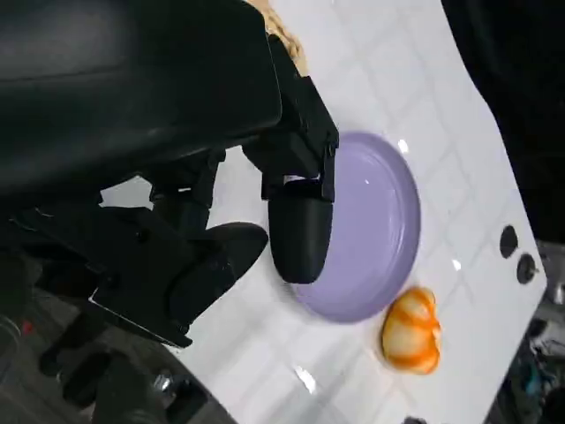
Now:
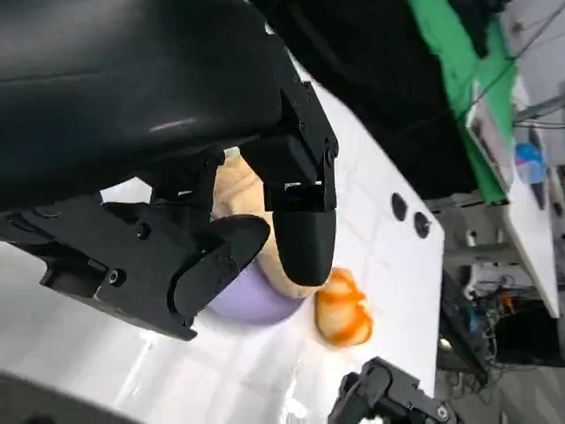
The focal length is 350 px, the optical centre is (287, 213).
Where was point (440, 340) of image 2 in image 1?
hidden
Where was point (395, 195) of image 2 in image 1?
[507, 228]
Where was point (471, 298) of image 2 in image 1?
[536, 353]
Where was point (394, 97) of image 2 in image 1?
[544, 115]
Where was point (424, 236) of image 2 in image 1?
[525, 281]
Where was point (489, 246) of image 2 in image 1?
out of view
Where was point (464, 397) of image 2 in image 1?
out of view
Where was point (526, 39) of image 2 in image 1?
out of view
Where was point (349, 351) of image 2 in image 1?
[406, 377]
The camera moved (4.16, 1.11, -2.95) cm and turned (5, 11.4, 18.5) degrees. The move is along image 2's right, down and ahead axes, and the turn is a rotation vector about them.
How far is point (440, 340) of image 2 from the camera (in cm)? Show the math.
In image 1: hidden, so can't triangulate
Depth ≈ 123.1 cm
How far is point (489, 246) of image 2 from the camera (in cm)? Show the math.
In image 1: out of view, so can't triangulate
Depth ≈ 121.5 cm
